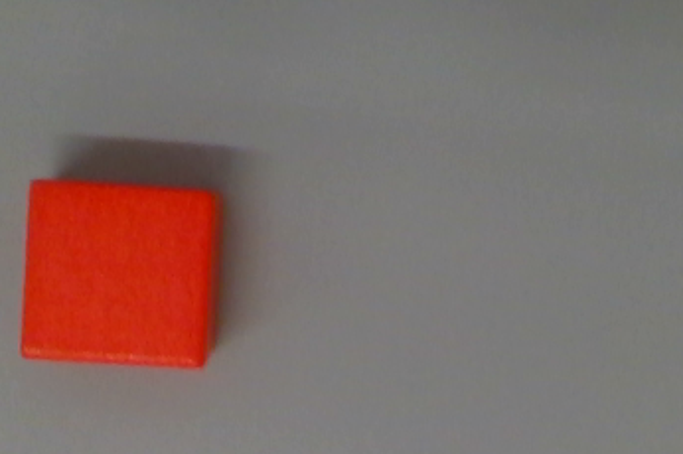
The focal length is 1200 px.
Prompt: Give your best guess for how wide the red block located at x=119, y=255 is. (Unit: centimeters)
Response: 4.4cm.

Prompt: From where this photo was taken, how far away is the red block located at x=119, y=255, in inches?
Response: 11.5in.

